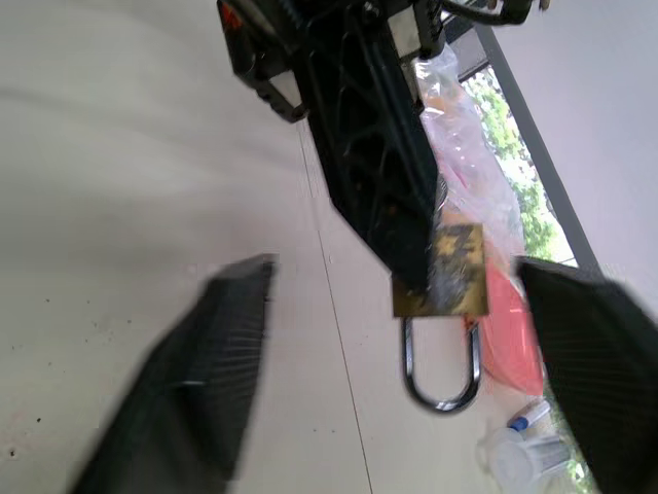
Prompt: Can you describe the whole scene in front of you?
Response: A black robotic gripper reaches down from the top and holds a worn, brass-coloured padlock over a pale surface. Behind it are clear and red plastic bags, a marker and a clear plastic container, with greenery showing through a window. Two blurry dark fingers, probably your own gripper's, frame the view on the left and right.

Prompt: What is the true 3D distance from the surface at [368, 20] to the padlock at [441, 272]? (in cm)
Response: 6.5 centimeters.

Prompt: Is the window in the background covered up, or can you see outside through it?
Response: Uncovered, with greenery visible

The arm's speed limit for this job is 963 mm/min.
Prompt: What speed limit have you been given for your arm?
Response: 963 mm/min

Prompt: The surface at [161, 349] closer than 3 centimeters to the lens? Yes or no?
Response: No.

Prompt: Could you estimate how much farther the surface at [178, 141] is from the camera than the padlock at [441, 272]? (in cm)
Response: 14.2 centimeters.

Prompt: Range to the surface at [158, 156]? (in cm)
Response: 23.5 centimeters.

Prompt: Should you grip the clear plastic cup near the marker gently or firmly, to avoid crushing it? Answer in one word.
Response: Gently

